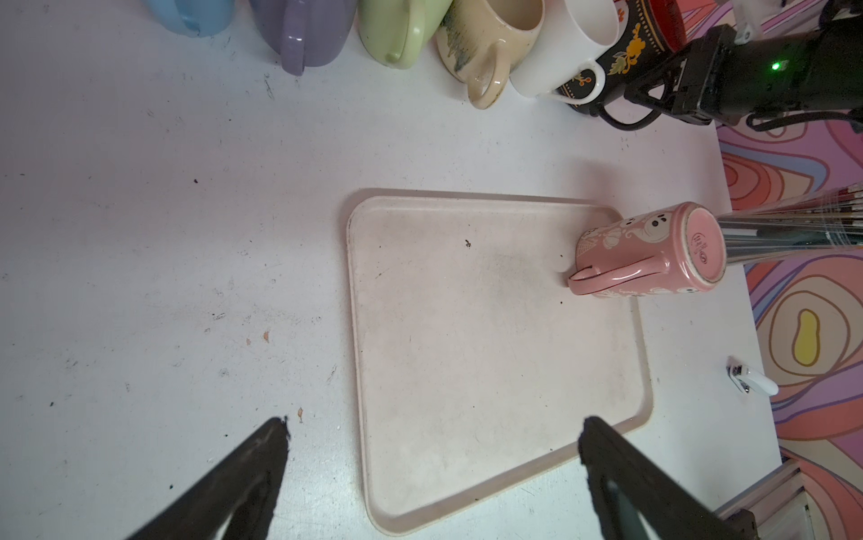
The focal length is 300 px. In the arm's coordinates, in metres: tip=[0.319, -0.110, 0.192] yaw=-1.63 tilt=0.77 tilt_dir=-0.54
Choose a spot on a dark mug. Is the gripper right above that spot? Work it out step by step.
Dark mug: at (304, 29)
Going straight down, the gripper lands at: (342, 371)
Error right in the picture ≈ -0.049 m
Error up in the picture ≈ 0.226 m
Picture right, in the arm's axes = (cos(yaw), sin(yaw)) = (cos(-1.63), sin(-1.63)) = (-0.059, -0.998)
Picture up, in the arm's axes = (-sin(yaw), cos(yaw)) = (0.998, -0.059)
Move = error right × picture right + error up × picture up = -0.049 × (-0.059, -0.998) + 0.226 × (0.998, -0.059) = (0.228, 0.036) m
Target = tip + move = (0.319, -0.110) + (0.228, 0.036) = (0.547, -0.074) m
Distance to move = √(0.228² + 0.036²) = 0.231 m
Lined up (within 0.02 m)? 0.231 ≥ 0.02, so no
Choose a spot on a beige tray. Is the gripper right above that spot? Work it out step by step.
Beige tray: at (490, 357)
Going straight down, the gripper lands at: (342, 371)
Error right in the picture ≈ 0.148 m
Error up in the picture ≈ 0.007 m
Picture right, in the arm's axes = (cos(yaw), sin(yaw)) = (cos(-1.63), sin(-1.63)) = (-0.059, -0.998)
Picture up, in the arm's axes = (-sin(yaw), cos(yaw)) = (0.998, -0.059)
Move = error right × picture right + error up × picture up = 0.148 × (-0.059, -0.998) + 0.007 × (0.998, -0.059) = (-0.002, -0.148) m
Target = tip + move = (0.319, -0.110) + (-0.002, -0.148) = (0.317, -0.258) m
Distance to move = √((-0.002)² + (-0.148)²) = 0.148 m
Lined up (within 0.02 m)? 0.148 ≥ 0.02, so no
